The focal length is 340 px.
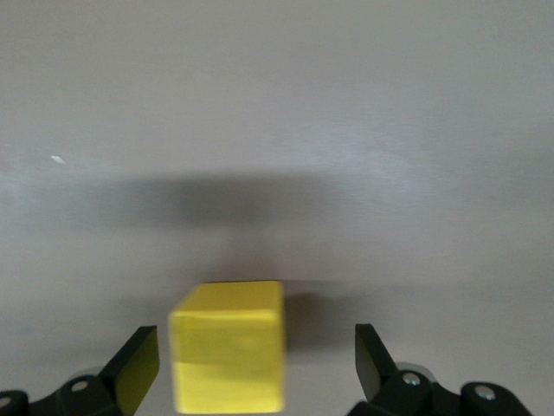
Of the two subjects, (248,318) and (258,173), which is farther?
(258,173)

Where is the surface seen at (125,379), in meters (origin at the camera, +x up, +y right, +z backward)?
(-0.060, -0.055, -0.118)

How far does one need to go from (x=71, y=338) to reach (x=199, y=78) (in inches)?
6.97

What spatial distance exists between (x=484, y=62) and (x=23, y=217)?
0.937ft

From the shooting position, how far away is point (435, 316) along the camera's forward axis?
19.7 centimetres

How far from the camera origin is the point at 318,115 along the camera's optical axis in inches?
7.58

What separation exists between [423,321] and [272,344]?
0.327ft

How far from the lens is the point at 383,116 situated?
191 mm

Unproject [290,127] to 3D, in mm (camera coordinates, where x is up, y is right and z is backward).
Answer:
(47, 6, -194)

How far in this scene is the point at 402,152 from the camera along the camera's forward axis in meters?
0.192

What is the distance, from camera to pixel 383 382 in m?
0.111

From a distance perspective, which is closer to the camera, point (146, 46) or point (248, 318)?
point (248, 318)

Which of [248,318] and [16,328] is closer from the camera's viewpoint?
[248,318]

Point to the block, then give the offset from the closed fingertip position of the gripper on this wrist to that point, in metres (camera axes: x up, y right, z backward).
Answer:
[229,346], offset (-0.003, -0.012, 0.010)

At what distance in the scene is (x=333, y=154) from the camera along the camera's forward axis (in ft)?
0.635

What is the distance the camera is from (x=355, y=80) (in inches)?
7.50

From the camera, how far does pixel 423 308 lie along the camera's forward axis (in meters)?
0.197

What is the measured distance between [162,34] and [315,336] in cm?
20.0
